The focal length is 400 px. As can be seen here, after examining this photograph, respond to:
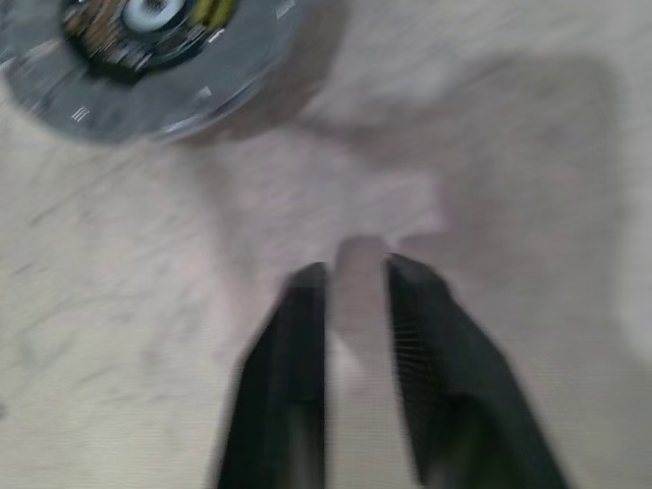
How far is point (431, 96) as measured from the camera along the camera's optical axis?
0.431ft

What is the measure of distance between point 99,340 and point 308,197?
8.5cm

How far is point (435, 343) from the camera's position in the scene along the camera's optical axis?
0.07 meters

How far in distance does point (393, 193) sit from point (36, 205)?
130 mm

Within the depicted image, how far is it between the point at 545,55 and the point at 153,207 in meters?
0.14

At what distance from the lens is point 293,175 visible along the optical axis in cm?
13.4

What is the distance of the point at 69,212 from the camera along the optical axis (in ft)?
0.47

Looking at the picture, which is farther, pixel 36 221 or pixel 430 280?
pixel 36 221

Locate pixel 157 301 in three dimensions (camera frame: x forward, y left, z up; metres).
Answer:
(0.134, 0.055, -0.019)

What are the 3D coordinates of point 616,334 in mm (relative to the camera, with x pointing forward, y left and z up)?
(111, -82, -25)

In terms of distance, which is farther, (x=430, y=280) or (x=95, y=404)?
(x=95, y=404)

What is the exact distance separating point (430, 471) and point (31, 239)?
5.95 inches

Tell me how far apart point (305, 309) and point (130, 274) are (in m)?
0.09

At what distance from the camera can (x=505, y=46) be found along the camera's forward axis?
0.13 m

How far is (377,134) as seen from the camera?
5.20 inches

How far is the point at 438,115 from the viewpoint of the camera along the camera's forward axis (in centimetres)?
13.0

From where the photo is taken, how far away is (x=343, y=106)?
0.444 feet

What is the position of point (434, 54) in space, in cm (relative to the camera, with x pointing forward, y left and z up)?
(13.4, -3.8, 6.4)

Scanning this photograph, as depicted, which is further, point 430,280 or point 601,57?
point 601,57

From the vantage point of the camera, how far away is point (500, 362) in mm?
65

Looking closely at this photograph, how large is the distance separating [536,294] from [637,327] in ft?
0.09
